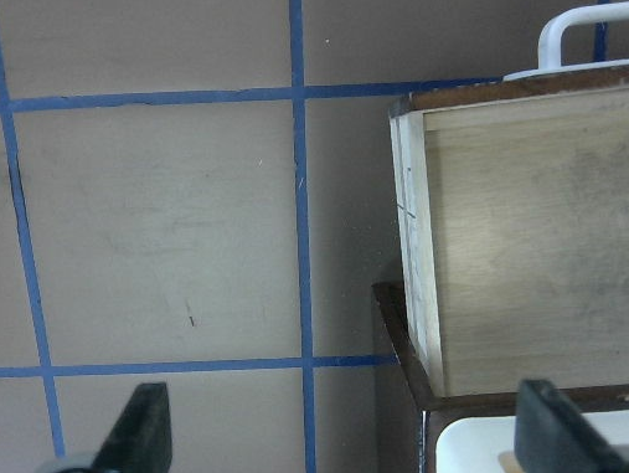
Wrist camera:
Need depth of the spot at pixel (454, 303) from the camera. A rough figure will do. 38 centimetres
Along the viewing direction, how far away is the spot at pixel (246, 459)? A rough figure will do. 55 centimetres
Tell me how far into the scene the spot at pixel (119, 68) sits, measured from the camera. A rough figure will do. 46 centimetres
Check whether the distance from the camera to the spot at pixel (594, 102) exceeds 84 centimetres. no
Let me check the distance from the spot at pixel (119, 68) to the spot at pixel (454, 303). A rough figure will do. 32 centimetres
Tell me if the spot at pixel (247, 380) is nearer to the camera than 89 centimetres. yes
